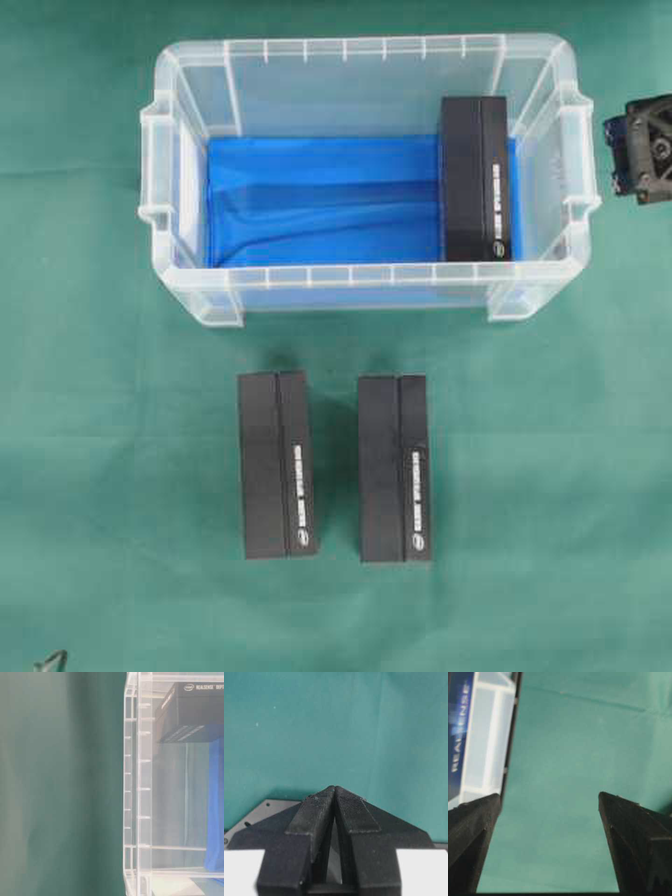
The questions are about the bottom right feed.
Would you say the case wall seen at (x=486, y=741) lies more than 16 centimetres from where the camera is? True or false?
True.

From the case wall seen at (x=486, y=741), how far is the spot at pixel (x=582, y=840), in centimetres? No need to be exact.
23 centimetres.

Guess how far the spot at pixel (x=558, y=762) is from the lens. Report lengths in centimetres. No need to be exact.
38 centimetres.

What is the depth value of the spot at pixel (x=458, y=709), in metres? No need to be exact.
0.27 metres.

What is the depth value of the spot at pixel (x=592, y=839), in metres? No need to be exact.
0.40 metres.

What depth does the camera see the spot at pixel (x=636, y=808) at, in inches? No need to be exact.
5 inches.

